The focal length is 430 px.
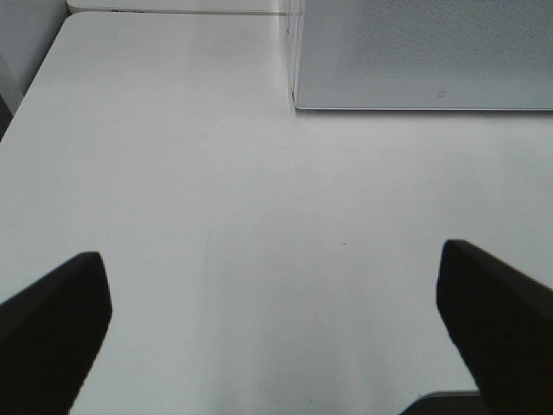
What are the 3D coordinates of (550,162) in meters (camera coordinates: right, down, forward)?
(0.325, -0.031, 0.508)

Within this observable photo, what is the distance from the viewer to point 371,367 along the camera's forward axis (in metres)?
0.351

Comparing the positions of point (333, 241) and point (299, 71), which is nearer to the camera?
point (333, 241)

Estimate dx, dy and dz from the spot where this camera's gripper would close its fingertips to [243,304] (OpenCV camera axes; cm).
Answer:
(-2.8, 7.2, 26.2)

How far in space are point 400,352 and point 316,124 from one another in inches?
11.52

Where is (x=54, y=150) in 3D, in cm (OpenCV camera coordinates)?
(-26.0, -4.4, 50.7)

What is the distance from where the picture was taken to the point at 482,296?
10.2 cm

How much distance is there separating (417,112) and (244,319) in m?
0.357

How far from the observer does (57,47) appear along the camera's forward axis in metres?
0.651

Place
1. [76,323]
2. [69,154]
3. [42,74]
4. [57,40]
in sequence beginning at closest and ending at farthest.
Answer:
[76,323] → [69,154] → [42,74] → [57,40]

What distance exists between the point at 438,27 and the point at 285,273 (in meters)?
0.318

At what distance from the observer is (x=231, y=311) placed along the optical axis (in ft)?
1.242

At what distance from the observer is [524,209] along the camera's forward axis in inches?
18.15

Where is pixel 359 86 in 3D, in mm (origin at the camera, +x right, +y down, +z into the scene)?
(105, -126, 527)

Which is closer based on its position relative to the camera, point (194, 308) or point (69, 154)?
point (194, 308)

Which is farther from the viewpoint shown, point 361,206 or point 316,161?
point 316,161

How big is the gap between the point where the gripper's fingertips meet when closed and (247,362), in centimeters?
25.6

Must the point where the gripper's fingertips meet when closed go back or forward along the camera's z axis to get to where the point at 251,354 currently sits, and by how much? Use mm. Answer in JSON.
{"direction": "forward", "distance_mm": 234}

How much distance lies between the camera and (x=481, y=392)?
0.105m

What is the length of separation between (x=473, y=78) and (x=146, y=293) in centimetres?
44.7

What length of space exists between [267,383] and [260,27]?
0.556m

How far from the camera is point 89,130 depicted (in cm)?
53.1

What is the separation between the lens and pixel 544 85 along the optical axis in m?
0.534

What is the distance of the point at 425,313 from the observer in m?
0.382

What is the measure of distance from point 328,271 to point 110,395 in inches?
8.27

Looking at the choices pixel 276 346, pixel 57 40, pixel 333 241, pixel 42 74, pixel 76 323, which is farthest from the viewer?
pixel 57 40

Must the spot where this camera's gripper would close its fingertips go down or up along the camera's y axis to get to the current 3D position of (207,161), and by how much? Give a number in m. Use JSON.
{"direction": "up", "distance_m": 0.064}
